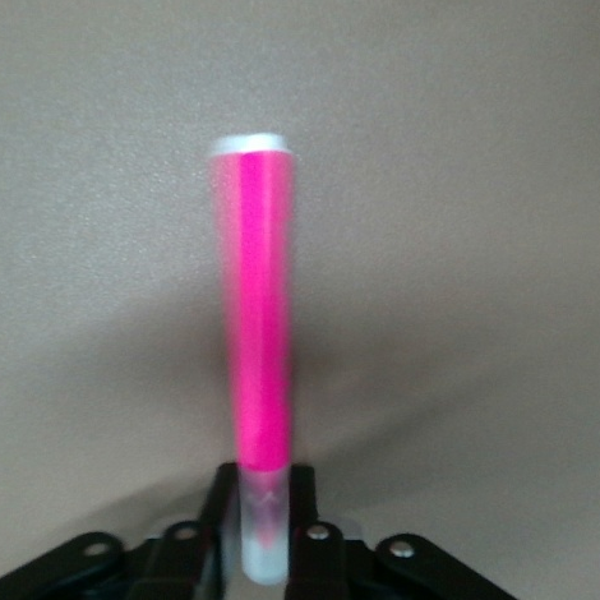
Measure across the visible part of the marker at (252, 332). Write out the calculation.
Real size ~ 12.8 cm
Edge pixels: (252, 135), (252, 578)
Size in the image = 578 - 135 = 443 px
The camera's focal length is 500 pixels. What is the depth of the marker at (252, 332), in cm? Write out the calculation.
Depth = focal length * real size / size in the image = 500 * 12.8 / 443 = 14.4 cm
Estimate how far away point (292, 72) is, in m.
0.13
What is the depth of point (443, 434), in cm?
14.8
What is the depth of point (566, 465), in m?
0.15
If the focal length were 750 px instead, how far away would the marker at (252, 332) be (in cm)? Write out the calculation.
Depth = focal length * real size / size in the image = 750 * 12.8 / 443 = 21.7 cm
